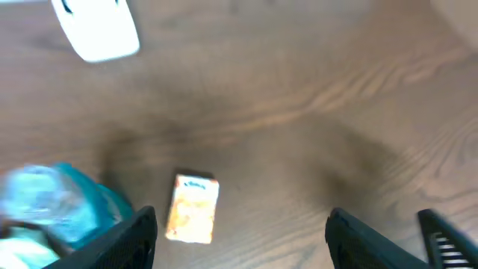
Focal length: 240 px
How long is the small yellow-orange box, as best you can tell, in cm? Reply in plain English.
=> About 9.3 centimeters, I think.
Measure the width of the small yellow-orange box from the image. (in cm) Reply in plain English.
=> I'd estimate 5.4 centimeters.
